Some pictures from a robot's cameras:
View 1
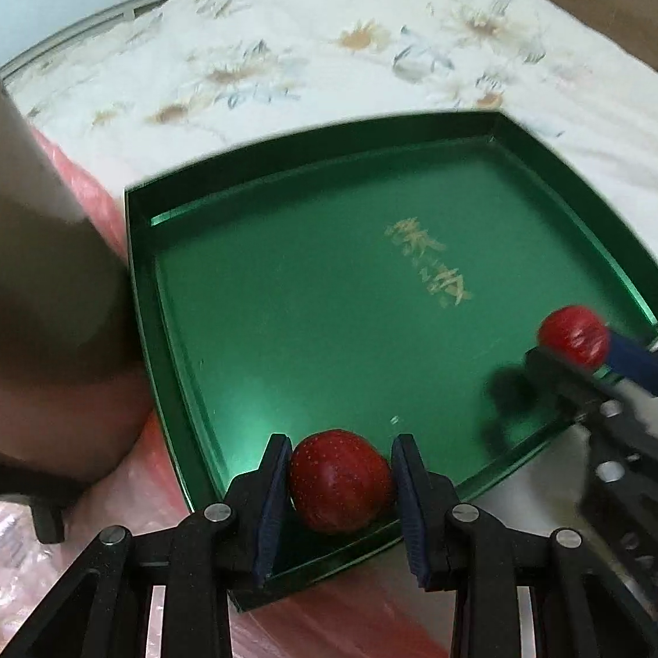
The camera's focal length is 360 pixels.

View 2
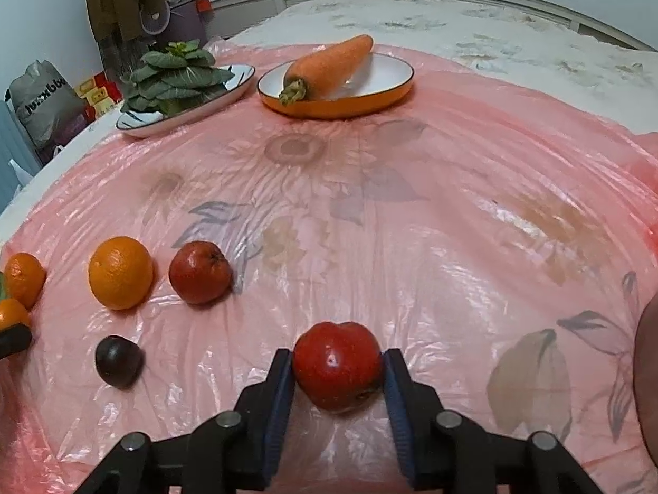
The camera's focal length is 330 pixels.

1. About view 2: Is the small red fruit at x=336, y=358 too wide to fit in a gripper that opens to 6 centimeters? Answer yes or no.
no
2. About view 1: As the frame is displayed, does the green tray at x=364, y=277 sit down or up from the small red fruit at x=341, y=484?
up
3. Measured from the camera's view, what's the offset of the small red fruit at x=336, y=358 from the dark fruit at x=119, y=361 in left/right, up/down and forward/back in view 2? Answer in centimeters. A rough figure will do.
right: 11 centimeters; up: 2 centimeters; back: 3 centimeters
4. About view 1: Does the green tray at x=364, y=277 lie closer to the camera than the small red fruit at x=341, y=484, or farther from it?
farther
